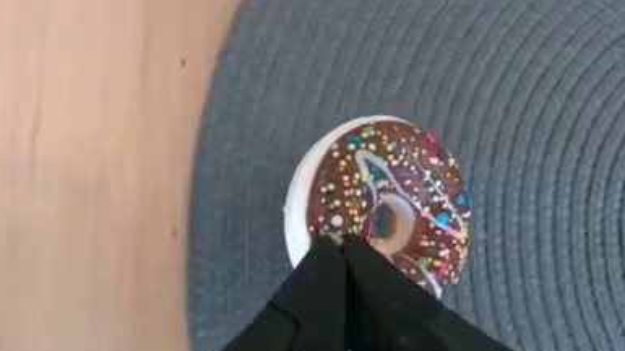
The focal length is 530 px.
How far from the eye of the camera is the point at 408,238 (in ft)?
0.41

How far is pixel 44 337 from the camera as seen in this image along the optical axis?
0.409 feet

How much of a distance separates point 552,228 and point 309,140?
0.07m

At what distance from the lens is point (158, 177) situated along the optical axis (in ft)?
0.44

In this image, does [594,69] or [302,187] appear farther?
[594,69]

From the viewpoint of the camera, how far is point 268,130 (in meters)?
0.14

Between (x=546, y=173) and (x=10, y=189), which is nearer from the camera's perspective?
(x=10, y=189)

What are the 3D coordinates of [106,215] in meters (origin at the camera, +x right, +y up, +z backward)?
(-0.052, -0.010, -0.132)

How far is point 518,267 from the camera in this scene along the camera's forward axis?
0.492 ft

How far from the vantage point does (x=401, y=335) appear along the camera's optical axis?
0.226 feet

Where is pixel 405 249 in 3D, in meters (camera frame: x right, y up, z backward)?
(0.022, -0.017, -0.125)

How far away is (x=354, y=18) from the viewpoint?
0.499 feet

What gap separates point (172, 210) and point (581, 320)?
0.384 feet

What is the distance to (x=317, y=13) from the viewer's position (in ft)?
0.49

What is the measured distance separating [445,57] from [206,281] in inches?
3.62

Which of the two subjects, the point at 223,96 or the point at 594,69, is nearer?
the point at 223,96

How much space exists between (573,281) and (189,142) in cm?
11.4

